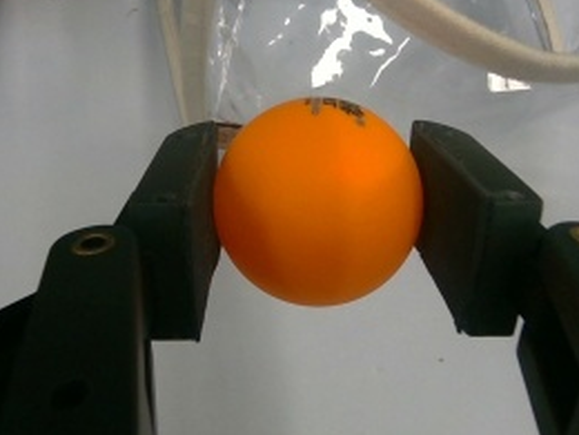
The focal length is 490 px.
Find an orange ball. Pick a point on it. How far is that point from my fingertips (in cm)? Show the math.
Where the fingertips would meet: pixel (317, 208), depth ≈ 11.2 cm
Orange ball: pixel (317, 184), depth ≈ 8.9 cm
Ahead = object depth - fingertip depth = 8.9 - 11.2 = -2.3 cm
Right of the fingertips ≈ -0.2 cm
Down from the fingertips ≈ -0.6 cm
Total distance = √(ahead² + right² + down²) = √((-2.3)² + (-0.2)² + (-0.6)²) = 2.4 cm
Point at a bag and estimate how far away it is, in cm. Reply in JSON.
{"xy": [337, 30], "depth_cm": 31.7}
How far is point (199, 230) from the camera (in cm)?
8.5
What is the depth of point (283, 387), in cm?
27.0
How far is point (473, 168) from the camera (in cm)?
8.5
